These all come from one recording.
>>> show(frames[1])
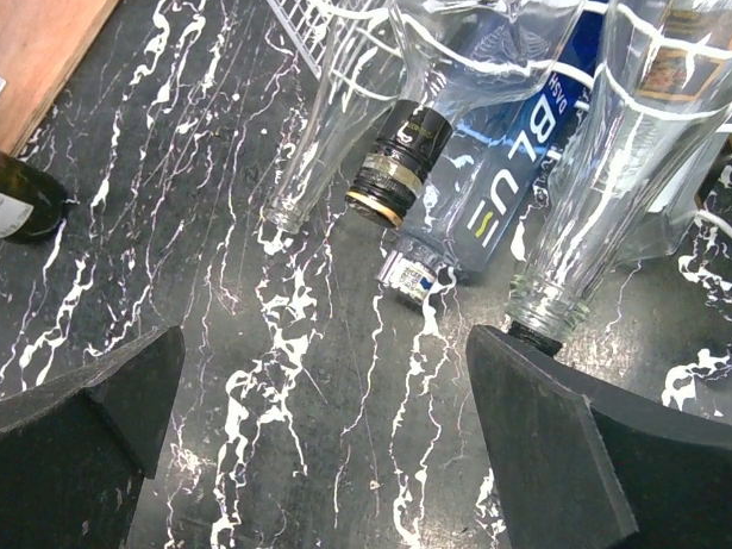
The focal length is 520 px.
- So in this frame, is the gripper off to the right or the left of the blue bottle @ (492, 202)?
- Left
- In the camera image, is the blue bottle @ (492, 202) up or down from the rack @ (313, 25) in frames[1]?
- Down
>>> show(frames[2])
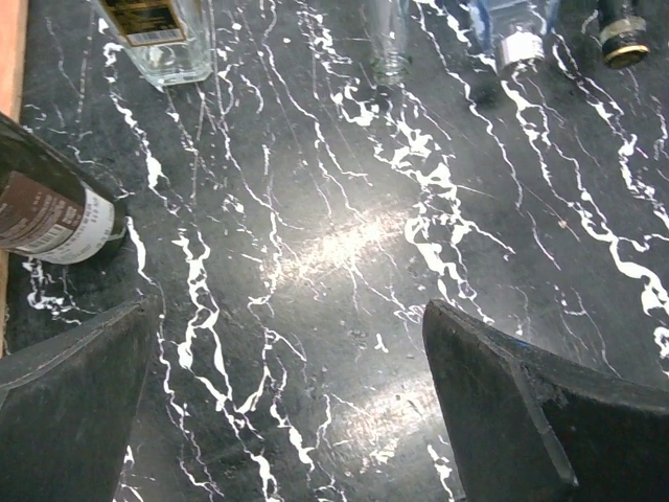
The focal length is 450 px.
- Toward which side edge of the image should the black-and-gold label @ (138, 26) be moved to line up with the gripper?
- Right
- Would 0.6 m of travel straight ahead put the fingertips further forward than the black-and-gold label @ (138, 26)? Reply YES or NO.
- YES
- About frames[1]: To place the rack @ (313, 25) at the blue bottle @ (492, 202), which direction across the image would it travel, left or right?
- Right
